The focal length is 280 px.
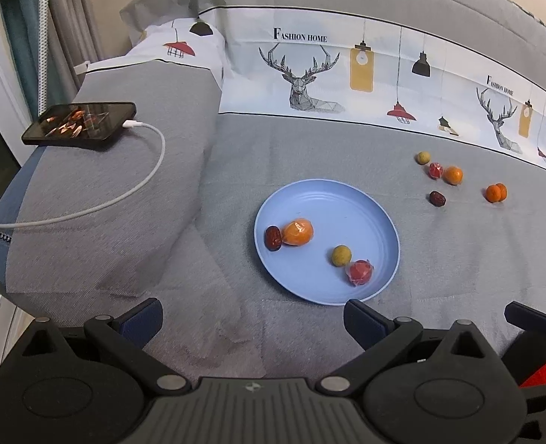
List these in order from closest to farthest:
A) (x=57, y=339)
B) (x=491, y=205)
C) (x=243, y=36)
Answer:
(x=57, y=339) → (x=491, y=205) → (x=243, y=36)

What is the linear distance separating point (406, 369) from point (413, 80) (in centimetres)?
73.8

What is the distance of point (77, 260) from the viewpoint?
188 mm

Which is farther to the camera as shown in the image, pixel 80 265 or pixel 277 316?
pixel 277 316

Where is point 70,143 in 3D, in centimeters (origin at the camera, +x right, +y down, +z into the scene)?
(-22.2, -9.1, 24.0)

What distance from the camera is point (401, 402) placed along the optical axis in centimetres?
4.9

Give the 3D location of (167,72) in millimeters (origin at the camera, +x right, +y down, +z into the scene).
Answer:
(-165, -242, 380)

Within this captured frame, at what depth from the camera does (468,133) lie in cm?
58.7

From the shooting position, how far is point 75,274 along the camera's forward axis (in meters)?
0.181

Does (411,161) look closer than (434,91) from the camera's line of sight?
Yes

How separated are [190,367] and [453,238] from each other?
1.394ft

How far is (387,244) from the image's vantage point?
367mm

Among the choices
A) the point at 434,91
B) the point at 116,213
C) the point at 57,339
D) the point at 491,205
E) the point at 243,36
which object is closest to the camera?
the point at 57,339

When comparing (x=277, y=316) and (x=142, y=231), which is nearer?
(x=142, y=231)

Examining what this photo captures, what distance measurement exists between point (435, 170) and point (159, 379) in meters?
0.546

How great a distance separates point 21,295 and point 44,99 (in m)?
0.576

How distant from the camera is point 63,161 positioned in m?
0.230

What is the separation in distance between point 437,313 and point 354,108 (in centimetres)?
47.6

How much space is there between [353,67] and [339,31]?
0.097 m

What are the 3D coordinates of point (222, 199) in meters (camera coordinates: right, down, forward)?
(-0.075, -0.035, 0.414)

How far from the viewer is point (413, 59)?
1.822ft

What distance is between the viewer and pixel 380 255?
36.2 cm

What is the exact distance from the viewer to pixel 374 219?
39.2cm
